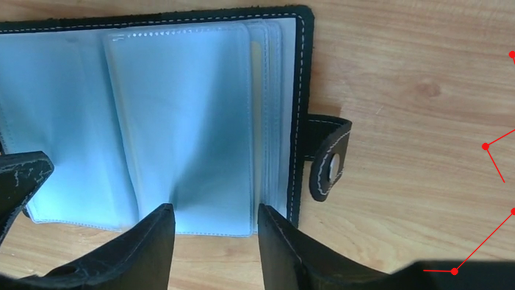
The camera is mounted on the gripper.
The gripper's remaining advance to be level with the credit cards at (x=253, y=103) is 2 centimeters.
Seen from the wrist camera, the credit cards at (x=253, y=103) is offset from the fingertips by 2 centimeters to the right.
